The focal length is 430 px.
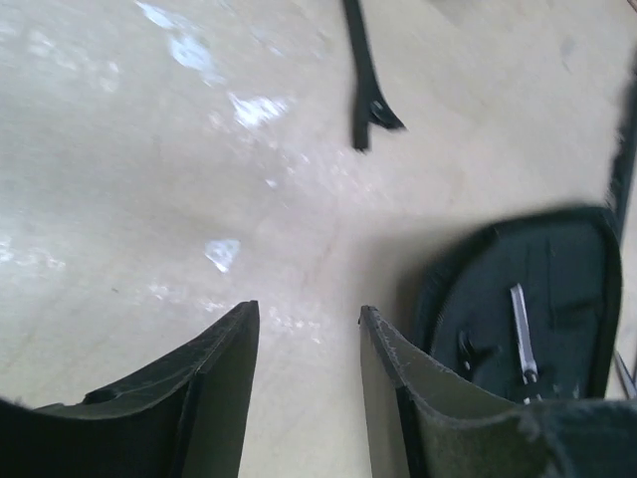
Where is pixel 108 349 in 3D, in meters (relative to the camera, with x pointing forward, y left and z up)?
(0.206, 0.100, -0.053)

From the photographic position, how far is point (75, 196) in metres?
0.185

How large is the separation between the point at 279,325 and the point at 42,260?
0.115m

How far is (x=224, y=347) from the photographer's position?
100mm

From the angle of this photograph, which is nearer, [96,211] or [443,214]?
[96,211]

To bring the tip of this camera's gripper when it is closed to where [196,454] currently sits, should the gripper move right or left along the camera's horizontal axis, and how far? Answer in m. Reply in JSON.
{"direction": "left", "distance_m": 0.018}

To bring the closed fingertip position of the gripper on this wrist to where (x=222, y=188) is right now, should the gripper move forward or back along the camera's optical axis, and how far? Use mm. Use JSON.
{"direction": "forward", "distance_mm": 56}

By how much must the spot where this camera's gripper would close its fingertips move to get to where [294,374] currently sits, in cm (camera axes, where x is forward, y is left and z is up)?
(9.6, 1.0, -5.2)

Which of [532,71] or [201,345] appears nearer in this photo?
[201,345]

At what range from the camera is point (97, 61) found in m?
0.175

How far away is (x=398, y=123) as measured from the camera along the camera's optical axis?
8.55 inches

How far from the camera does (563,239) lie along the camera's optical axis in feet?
0.912

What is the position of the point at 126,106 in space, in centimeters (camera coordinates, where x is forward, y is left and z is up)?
(18.2, 8.1, 5.6)

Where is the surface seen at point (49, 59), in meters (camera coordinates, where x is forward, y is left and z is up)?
(0.169, 0.105, 0.070)

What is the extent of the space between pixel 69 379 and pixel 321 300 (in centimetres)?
12.9

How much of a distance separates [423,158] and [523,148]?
0.234 ft

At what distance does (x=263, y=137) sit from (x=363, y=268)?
9.1 cm

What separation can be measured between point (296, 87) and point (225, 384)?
0.492 ft

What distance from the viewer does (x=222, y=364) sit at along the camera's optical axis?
0.094m

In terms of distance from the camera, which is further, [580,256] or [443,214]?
[580,256]

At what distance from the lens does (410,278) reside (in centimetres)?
25.4

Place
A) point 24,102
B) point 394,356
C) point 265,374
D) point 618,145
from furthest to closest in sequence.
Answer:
1. point 618,145
2. point 265,374
3. point 24,102
4. point 394,356

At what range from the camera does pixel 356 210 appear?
0.231 meters

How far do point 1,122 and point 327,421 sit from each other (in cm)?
22.4

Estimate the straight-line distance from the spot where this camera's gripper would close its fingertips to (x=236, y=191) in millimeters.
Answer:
84

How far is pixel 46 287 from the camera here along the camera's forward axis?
0.190 m

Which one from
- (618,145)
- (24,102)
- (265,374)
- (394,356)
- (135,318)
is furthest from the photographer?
(618,145)
